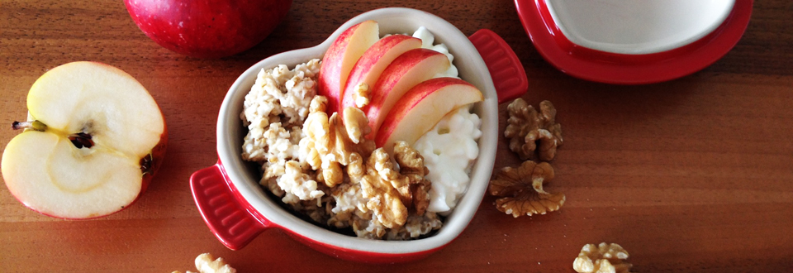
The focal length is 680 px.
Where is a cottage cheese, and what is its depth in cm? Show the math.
Pixel: (450, 156)
Edge pixels: (439, 213), (462, 107)
Apparent size = √((462 − 439)² + (213 − 107)²) = 108 px
True size ≈ 4.8 cm
Distance from the camera = focal length × true size / apparent size = 680 × 4.8 / 108 = 30.2 cm
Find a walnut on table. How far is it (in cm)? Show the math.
Pixel: (525, 189)
Edge pixels: (488, 187), (563, 193)
Apparent size = √((563 − 488)² + (193 − 187)²) = 75 px
True size ≈ 3.7 cm
Distance from the camera = focal length × true size / apparent size = 680 × 3.7 / 75 = 33.5 cm
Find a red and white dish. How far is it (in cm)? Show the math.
Pixel: (264, 212)
Edge pixels: (205, 219), (522, 68)
Apparent size = √((522 − 205)² + (219 − 68)²) = 351 px
True size ≈ 15.1 cm
Distance from the camera = focal length × true size / apparent size = 680 × 15.1 / 351 = 29.3 cm
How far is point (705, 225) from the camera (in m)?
0.350
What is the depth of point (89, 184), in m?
0.310
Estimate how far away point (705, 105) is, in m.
0.378
